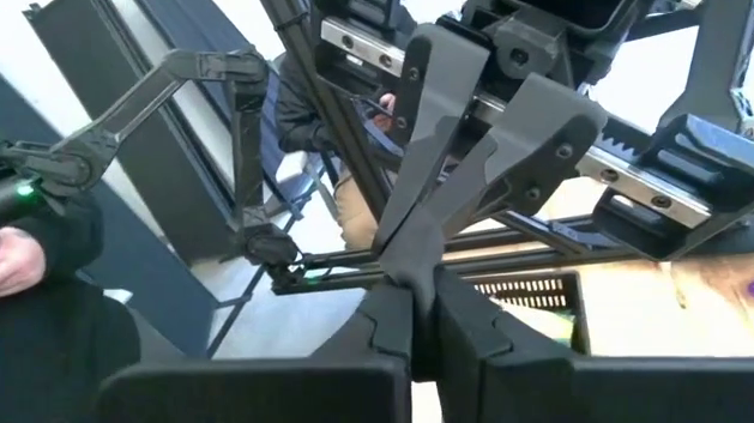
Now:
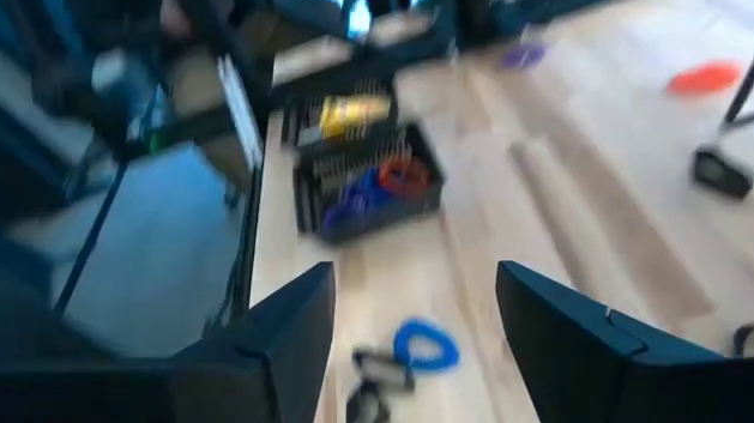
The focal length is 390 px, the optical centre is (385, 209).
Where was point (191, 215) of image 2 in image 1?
hidden
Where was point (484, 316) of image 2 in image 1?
out of view
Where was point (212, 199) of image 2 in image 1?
hidden
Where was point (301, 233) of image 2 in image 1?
out of view
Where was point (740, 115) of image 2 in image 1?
out of view
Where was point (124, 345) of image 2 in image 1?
hidden
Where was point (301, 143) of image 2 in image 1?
hidden
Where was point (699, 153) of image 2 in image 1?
out of view
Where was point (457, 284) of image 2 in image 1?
out of view
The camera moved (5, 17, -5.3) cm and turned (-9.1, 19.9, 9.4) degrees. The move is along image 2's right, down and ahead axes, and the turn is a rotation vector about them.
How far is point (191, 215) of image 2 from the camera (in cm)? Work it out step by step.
In image 1: hidden, so can't triangulate
Depth by eye ≈ 188.8 cm
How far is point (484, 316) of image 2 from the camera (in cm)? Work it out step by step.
In image 1: out of view, so can't triangulate
Depth by eye ≈ 34.0 cm
